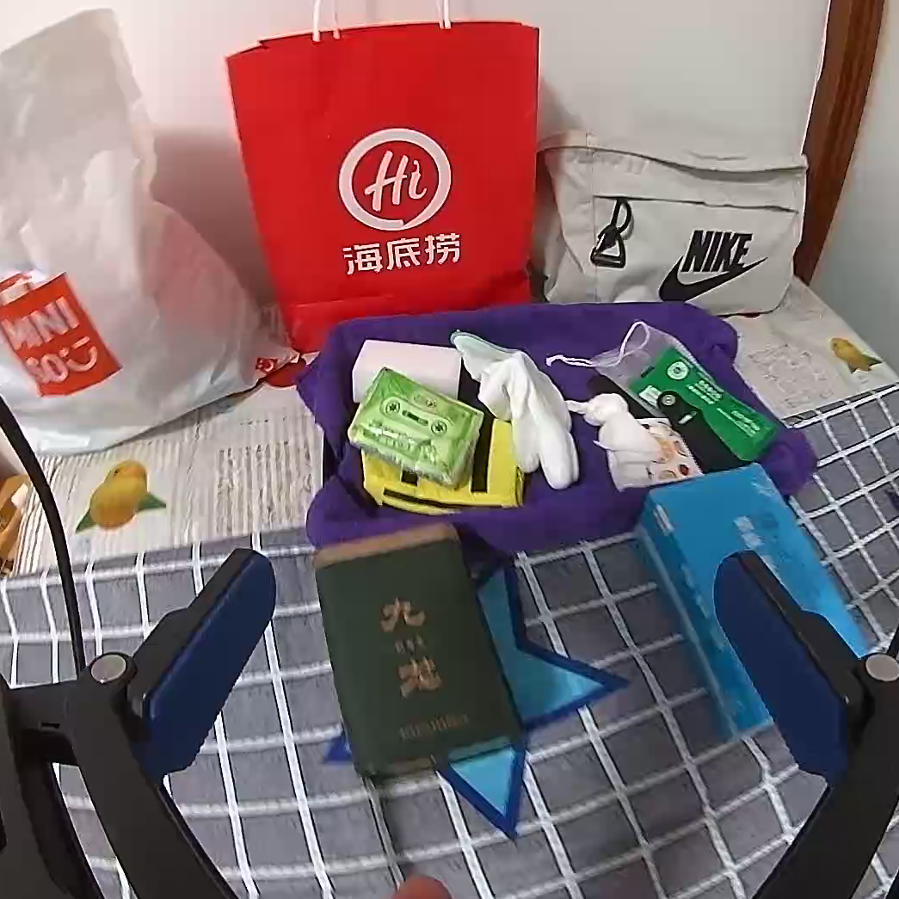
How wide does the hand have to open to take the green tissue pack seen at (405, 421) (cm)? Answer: 5.3
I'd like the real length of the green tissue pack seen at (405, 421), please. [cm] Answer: 7.7
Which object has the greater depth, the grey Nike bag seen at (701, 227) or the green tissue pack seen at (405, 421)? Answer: grey Nike bag
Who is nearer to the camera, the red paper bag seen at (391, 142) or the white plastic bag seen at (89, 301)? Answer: white plastic bag
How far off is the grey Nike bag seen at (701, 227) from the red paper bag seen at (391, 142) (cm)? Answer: 30.0
